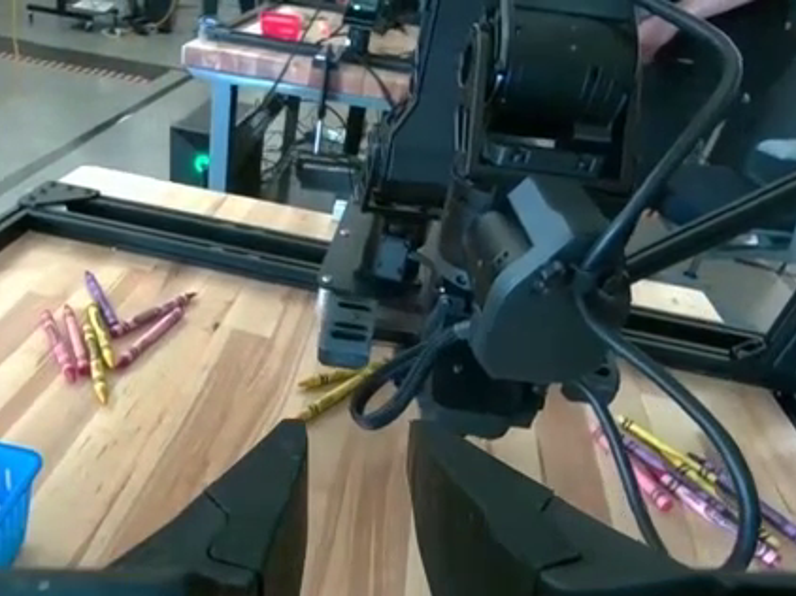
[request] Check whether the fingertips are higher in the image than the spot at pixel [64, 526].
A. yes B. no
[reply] A
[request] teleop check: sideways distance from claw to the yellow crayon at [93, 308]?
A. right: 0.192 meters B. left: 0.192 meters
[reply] B
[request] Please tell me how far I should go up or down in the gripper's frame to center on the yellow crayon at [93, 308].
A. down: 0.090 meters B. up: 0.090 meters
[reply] A
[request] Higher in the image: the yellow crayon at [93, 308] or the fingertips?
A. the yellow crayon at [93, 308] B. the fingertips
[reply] A
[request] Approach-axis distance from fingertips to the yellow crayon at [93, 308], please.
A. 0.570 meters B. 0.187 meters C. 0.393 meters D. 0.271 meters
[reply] C
